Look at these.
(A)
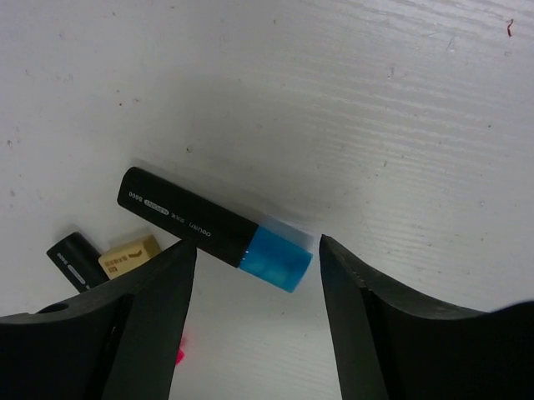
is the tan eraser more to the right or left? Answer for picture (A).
left
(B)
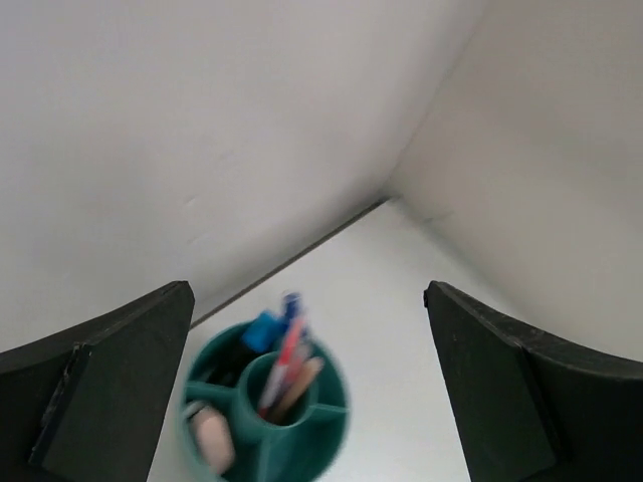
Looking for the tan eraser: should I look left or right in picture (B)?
left
